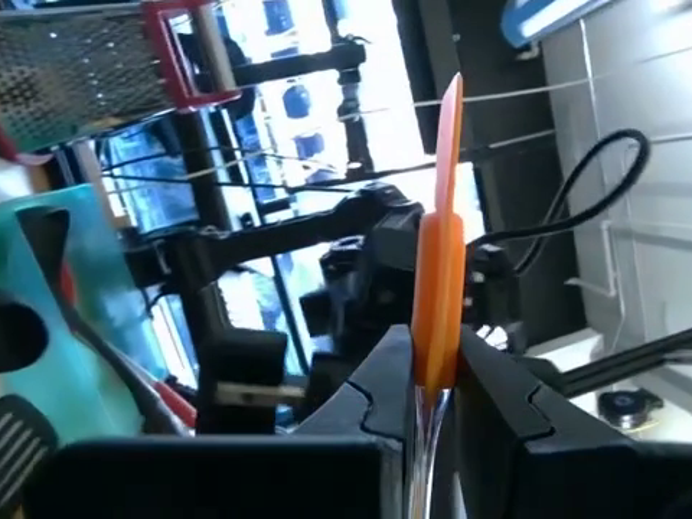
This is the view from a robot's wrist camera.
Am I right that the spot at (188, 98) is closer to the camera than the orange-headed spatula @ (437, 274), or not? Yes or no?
No.
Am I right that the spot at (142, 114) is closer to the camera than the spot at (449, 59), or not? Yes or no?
Yes.
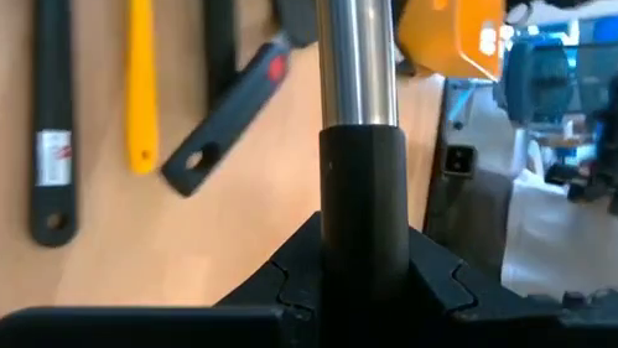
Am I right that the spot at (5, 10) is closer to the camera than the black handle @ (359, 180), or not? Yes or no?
No.
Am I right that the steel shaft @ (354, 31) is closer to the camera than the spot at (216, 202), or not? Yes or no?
Yes.
